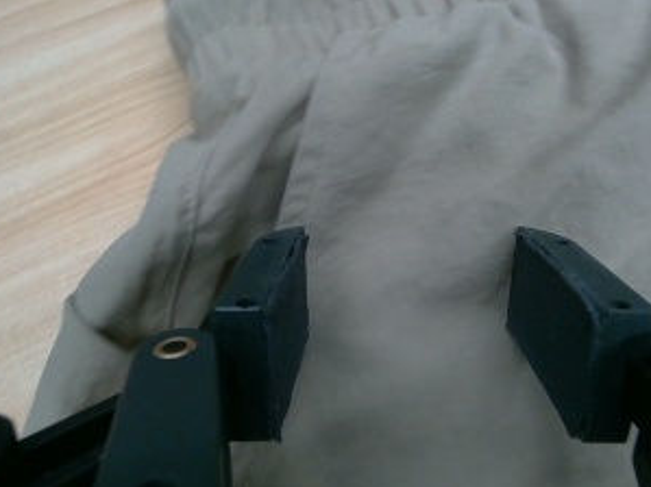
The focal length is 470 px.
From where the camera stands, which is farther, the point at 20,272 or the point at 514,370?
the point at 20,272

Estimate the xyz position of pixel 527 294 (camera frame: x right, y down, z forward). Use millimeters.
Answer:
(38, 10, 87)

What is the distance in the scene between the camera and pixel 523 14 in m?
0.132

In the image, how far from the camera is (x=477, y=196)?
0.338 feet

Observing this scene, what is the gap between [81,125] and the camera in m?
0.149

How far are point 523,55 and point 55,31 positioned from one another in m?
0.152

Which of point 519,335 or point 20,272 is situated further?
point 20,272

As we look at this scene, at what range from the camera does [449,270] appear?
9.7 centimetres

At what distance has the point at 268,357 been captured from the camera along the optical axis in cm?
7.2

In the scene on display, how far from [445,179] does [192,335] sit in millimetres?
66

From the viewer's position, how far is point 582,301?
2.75 inches

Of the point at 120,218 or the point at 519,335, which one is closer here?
the point at 519,335

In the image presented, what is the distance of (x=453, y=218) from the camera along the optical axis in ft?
0.331

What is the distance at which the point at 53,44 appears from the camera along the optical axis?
164mm

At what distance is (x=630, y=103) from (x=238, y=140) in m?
0.095

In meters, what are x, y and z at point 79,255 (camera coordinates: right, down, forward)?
(-0.065, 0.003, 0.132)

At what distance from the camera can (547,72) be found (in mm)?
118

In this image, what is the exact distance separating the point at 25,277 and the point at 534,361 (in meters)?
0.128

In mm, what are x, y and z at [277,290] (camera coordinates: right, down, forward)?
(-7, 7, 77)

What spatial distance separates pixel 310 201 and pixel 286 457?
0.052 meters

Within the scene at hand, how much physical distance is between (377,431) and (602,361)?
0.042 m
